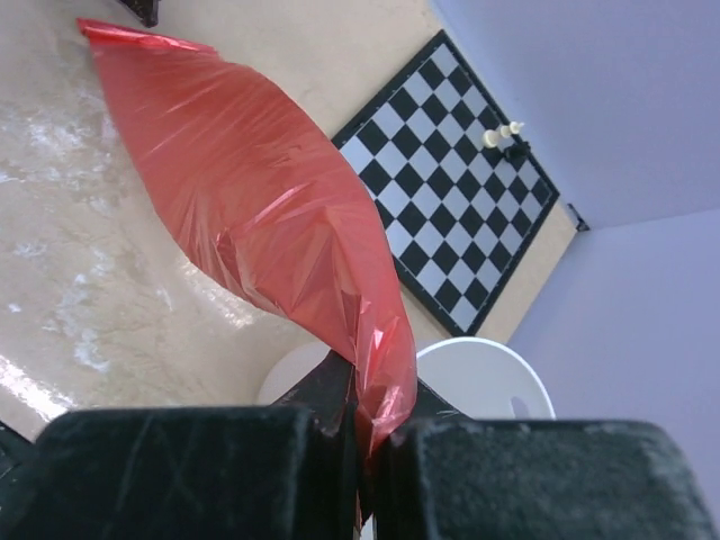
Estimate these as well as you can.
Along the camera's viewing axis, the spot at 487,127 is 0.648 m out.
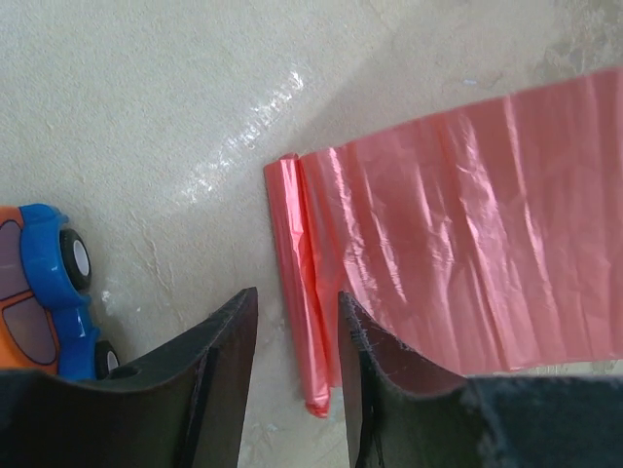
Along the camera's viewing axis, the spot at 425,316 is 0.170 m out.
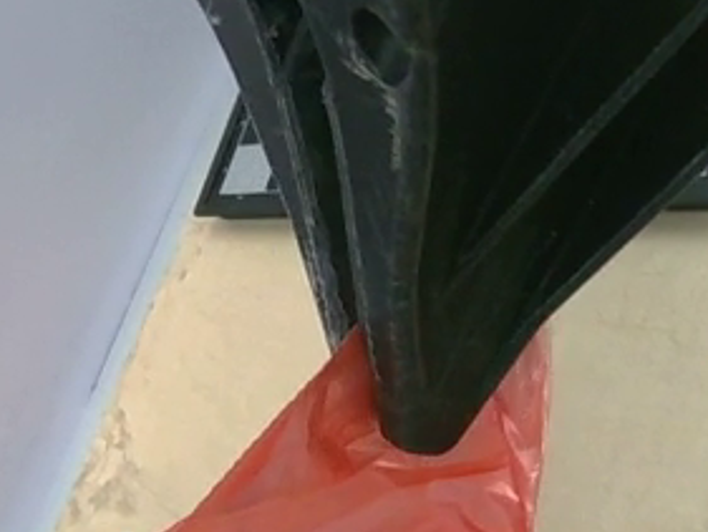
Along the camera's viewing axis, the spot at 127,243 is 0.672 m out.
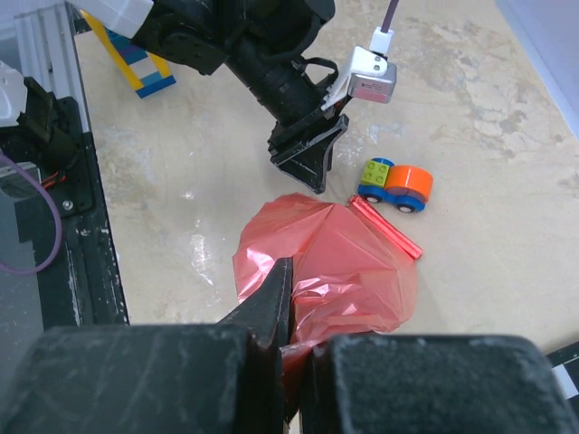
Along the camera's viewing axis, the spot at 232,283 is 0.495 m out.
